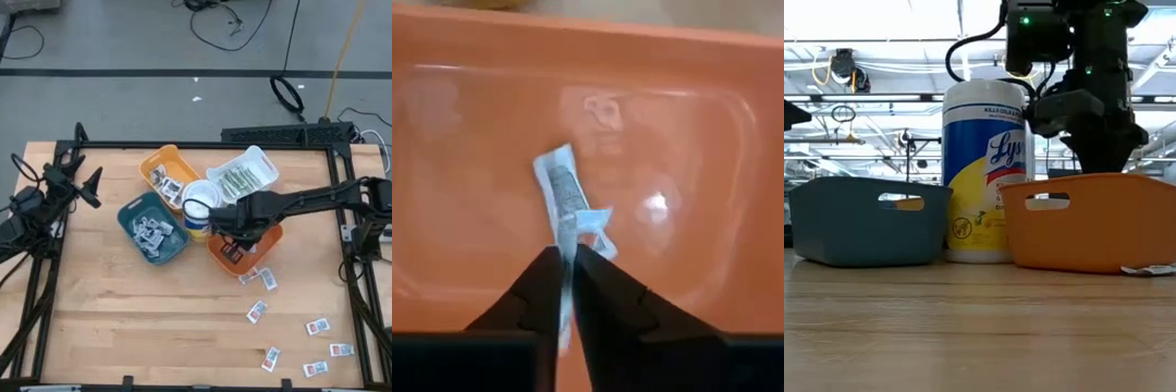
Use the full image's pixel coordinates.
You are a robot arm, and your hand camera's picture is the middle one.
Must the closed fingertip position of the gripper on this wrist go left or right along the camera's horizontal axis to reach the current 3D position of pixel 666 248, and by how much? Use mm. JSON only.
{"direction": "right", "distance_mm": 47}

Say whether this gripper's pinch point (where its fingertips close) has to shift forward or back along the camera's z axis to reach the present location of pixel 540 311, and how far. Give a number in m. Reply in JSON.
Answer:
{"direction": "back", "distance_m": 0.046}

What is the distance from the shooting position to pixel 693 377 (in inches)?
1.67

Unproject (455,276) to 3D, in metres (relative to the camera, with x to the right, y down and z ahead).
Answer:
(-0.066, 0.040, 0.167)

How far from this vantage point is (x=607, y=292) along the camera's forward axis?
7.4 cm

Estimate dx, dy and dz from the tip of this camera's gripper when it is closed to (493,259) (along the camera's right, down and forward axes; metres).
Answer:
(-0.039, 0.012, 0.060)

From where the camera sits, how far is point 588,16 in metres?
0.145

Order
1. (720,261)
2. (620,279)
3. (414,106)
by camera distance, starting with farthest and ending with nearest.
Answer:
1. (720,261)
2. (414,106)
3. (620,279)

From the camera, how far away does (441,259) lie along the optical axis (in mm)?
163

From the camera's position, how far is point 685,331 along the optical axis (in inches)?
2.37

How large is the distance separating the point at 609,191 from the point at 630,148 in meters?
0.022

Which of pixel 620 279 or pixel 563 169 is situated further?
pixel 563 169

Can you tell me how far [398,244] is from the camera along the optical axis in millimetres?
156

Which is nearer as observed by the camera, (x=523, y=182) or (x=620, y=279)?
(x=620, y=279)

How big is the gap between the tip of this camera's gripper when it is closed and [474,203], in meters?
0.068

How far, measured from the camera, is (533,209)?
165mm

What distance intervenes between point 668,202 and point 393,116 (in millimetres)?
132

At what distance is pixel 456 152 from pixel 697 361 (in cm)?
13.4

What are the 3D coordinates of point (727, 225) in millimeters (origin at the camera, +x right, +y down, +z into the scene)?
(67, 15, 186)

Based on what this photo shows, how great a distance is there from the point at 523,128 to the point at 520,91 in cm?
1.6

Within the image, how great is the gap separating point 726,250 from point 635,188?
0.059 m

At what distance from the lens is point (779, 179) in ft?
0.536

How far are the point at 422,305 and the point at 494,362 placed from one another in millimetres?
153

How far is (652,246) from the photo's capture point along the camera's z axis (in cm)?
18.4

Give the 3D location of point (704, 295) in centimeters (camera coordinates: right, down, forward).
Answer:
(6.0, 5.2, 19.6)

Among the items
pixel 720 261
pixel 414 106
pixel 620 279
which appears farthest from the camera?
pixel 720 261

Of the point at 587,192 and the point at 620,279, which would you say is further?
the point at 587,192
